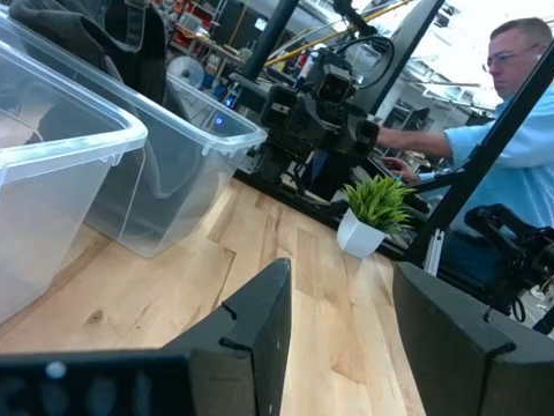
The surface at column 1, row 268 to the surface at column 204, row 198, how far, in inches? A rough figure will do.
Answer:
9 inches
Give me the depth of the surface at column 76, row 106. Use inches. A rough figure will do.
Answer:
11 inches
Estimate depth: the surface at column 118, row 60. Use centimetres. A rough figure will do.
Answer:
39 centimetres
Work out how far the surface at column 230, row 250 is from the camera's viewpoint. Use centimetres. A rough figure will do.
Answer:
49 centimetres
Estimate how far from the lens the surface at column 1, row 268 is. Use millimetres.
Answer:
229 millimetres
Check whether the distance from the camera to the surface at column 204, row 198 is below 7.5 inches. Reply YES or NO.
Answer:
NO
